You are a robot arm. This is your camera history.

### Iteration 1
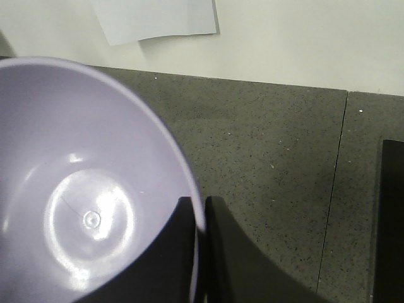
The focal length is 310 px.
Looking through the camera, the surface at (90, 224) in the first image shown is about 15.9 centimeters away.

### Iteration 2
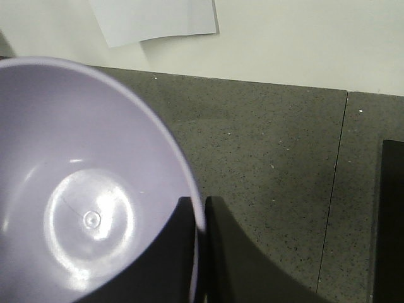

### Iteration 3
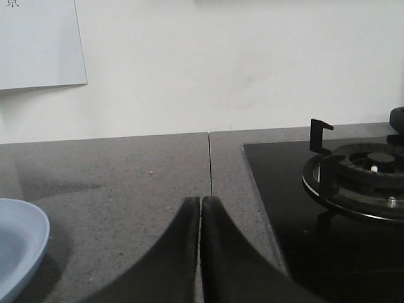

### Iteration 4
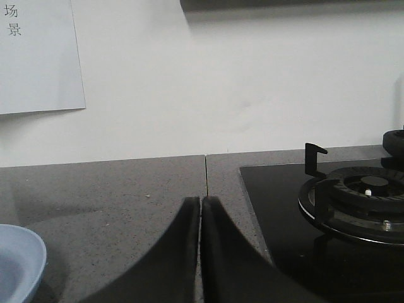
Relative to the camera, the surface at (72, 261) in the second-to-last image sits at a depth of 29.9 centimeters.
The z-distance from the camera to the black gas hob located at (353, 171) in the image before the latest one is 37.0 centimeters.
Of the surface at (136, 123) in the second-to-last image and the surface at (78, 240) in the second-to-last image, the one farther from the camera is the surface at (136, 123) in the second-to-last image.
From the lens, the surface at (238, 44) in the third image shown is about 61.0 centimeters away.
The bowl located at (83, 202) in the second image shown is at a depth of 16.1 centimeters.
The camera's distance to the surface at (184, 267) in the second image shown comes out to 7.2 centimeters.
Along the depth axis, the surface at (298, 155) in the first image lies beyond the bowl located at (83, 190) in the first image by 35.6 centimeters.
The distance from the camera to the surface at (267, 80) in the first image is 63.3 centimeters.
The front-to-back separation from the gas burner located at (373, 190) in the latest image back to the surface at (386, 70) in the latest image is 25.4 centimeters.
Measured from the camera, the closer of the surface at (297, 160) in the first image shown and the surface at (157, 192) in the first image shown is the surface at (157, 192) in the first image shown.
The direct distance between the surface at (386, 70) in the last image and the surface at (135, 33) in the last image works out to 51.2 centimeters.
